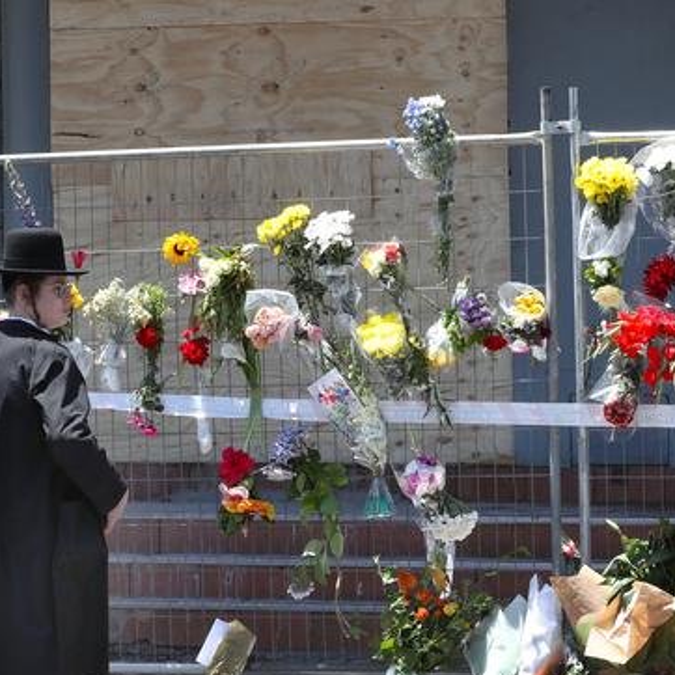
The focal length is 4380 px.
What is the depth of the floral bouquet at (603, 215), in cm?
1689.1
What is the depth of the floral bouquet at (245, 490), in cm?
1800.0
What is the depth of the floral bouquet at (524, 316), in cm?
1728.1
